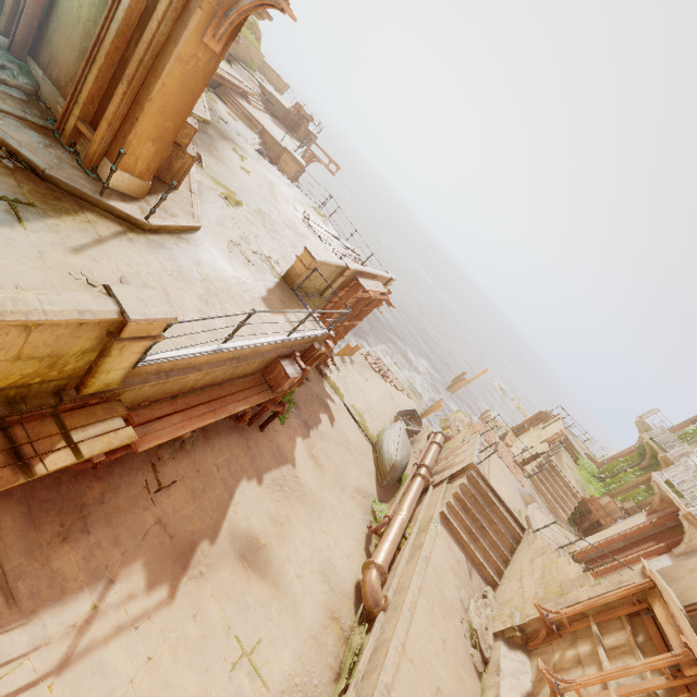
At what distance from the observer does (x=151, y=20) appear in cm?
545

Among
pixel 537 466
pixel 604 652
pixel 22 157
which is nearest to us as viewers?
pixel 22 157

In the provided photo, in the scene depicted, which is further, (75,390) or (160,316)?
(75,390)

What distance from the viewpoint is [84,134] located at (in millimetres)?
6344

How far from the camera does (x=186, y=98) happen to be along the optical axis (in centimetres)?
629

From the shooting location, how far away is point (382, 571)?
9.38m

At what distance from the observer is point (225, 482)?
8000 mm

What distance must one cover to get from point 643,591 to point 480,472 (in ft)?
19.4

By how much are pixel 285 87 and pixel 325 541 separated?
38.5m

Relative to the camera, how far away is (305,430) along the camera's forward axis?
12.2m

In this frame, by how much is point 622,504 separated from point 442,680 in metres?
19.1

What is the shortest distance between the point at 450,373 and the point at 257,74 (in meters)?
42.2

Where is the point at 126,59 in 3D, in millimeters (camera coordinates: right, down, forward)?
(-3801, -4959, 5977)

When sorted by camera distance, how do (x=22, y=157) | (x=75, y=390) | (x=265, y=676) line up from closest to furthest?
1. (x=75, y=390)
2. (x=22, y=157)
3. (x=265, y=676)

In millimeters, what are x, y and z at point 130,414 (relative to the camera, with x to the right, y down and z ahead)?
(-3387, 1022, 5406)

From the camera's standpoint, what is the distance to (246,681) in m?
5.89

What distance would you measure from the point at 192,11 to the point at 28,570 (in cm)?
838

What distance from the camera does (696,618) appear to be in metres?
10.3

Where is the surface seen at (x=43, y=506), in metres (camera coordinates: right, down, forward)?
(-4.26, 2.21, 4.86)

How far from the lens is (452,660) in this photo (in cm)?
827

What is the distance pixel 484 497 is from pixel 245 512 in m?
9.40

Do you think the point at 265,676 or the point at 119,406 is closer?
the point at 119,406
